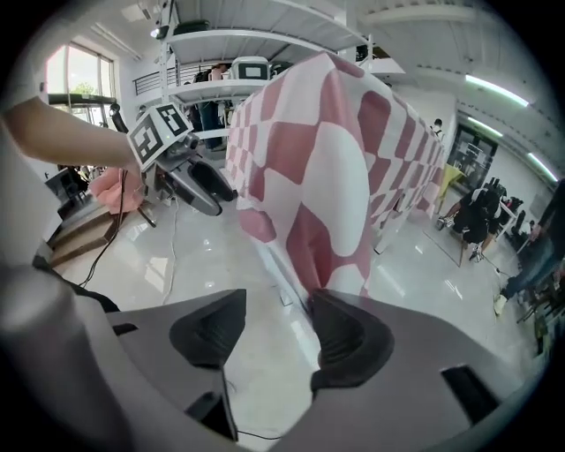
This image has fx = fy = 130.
I'm wondering how far the point at [287, 320] is from the point at [180, 190]. (Unit: mm) Reply in plain English.
Answer:
Estimated: 654 millimeters.
Depth reading at the point at [180, 190], in mm? Reply in plain English.
Answer:
Its depth is about 174 millimeters.
depth from camera for the point at [161, 226]
(Unit: mm) Reply in plain English.
Answer:
Somewhere near 989 millimeters.
From the camera's point of view, which is nearer: the point at [266, 329] or the point at [191, 136]? Reply in plain English.
Answer:
It looks like the point at [191, 136] is nearer.
Is the point at [287, 320] less than 1000 millimeters out from the lens?
Answer:
Yes
